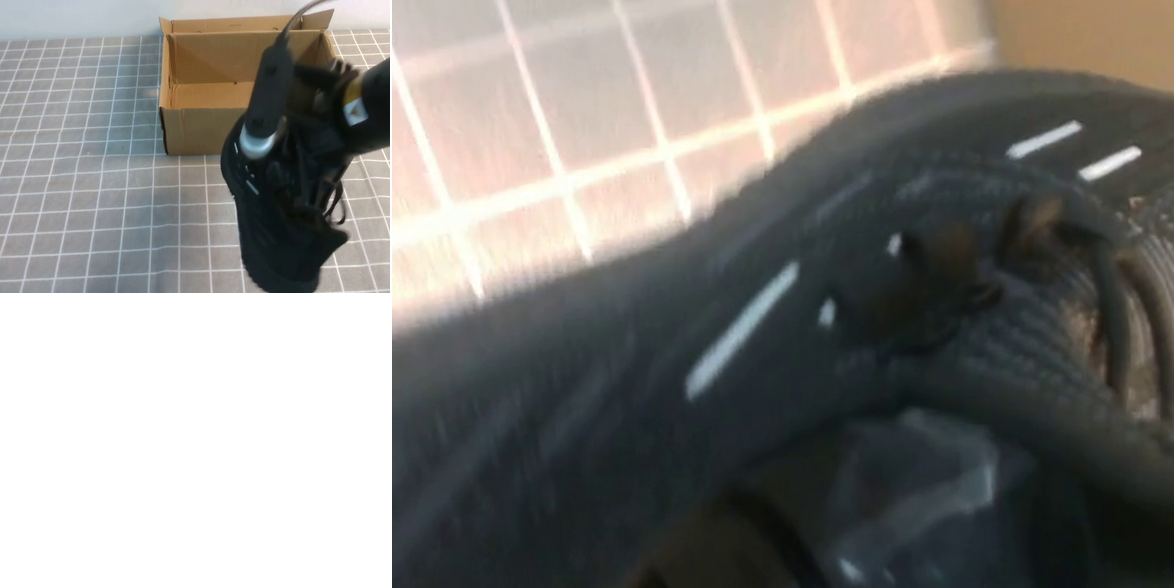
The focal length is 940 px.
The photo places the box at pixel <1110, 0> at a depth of 330 mm.
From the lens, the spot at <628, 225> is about 338 mm away.
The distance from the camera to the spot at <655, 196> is 342 mm.
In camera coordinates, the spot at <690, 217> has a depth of 346 mm.
